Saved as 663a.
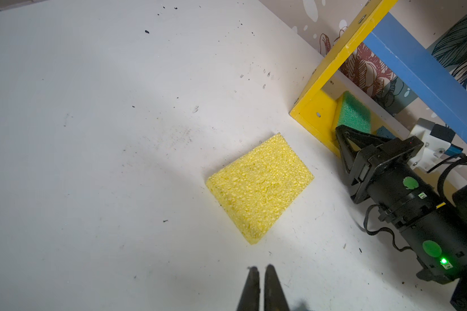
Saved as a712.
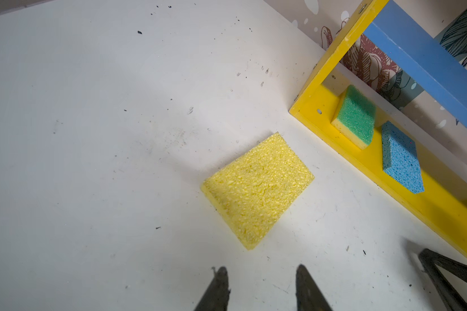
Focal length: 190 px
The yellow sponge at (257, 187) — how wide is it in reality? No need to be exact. 3 in.
